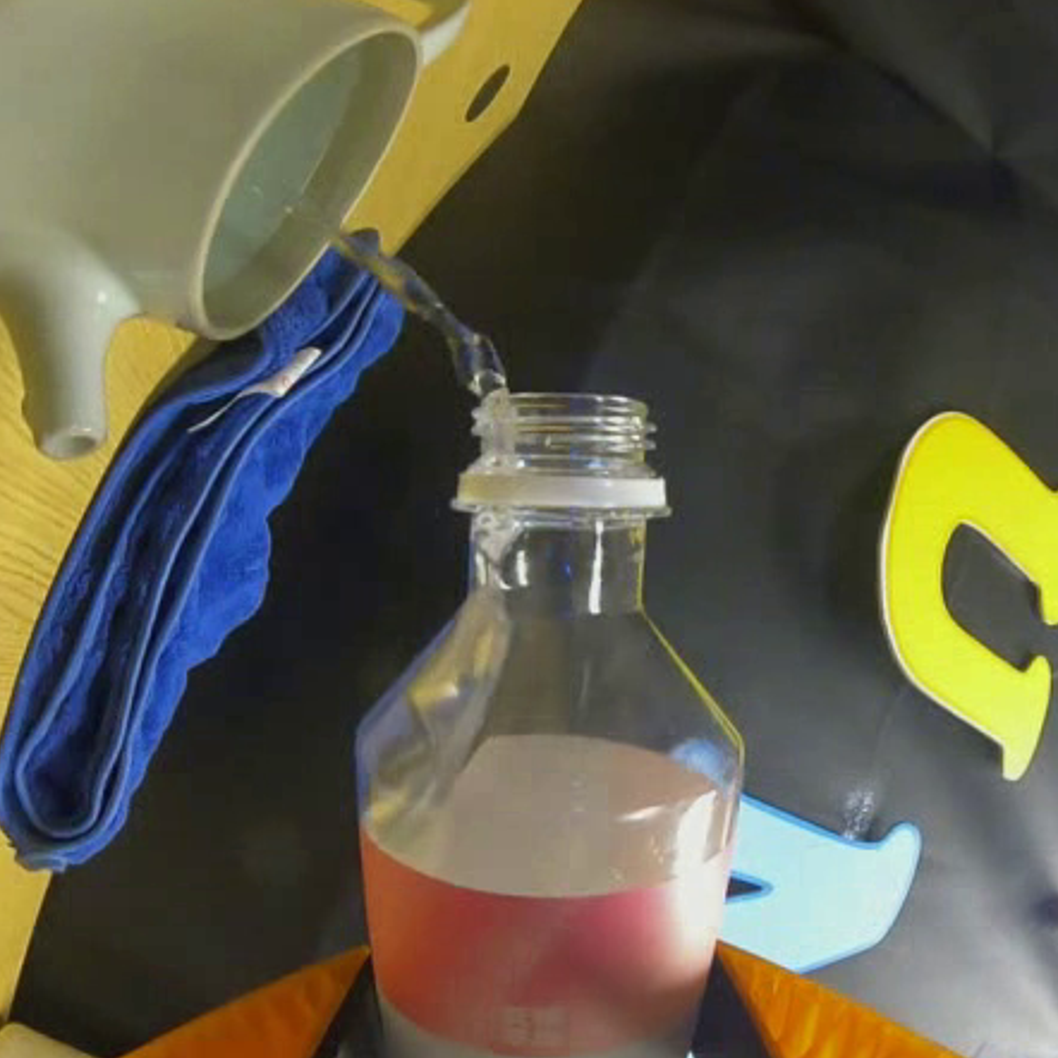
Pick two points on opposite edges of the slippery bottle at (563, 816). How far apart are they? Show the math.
Real size ≈ 5.2 cm
Edge pixels: (362, 816), (733, 816)
Size in pixels = 733 − 362 = 371 px
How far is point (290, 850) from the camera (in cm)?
45.5
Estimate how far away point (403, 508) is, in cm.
50.0
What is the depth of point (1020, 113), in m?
0.510
